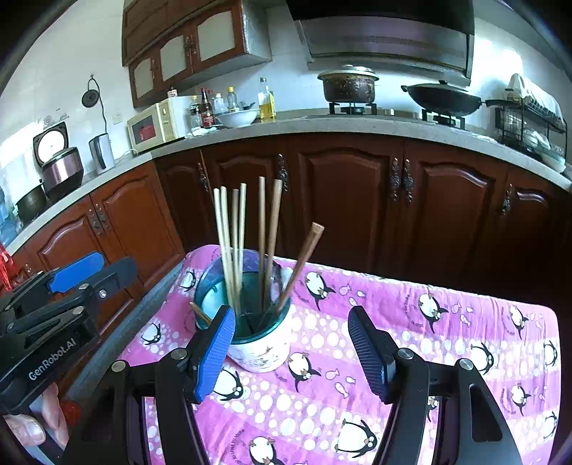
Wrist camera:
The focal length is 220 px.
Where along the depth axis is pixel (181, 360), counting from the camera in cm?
7.5 cm
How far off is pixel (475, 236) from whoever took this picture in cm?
59.2 cm
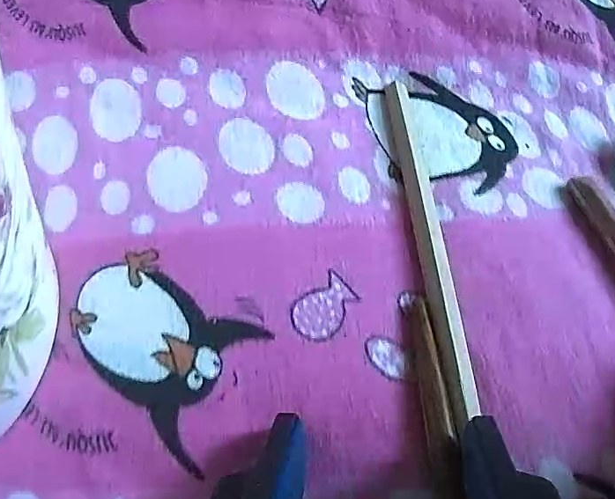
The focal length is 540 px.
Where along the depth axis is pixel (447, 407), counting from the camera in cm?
12.7 cm
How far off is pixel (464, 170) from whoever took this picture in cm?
17.1 cm
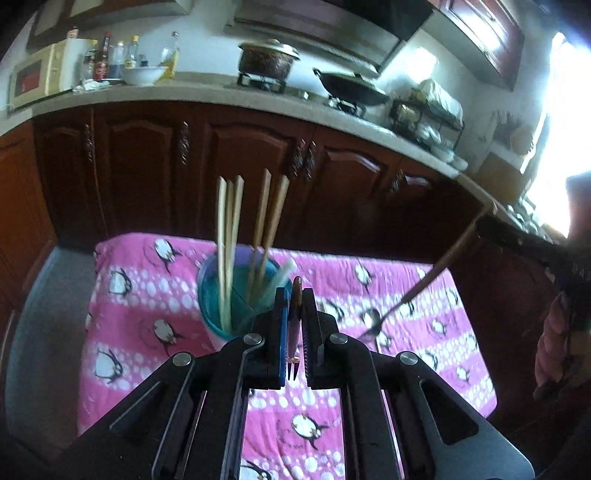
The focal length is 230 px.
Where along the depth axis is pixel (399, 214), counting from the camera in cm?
102.1 cm
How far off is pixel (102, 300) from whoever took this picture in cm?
27.6 cm
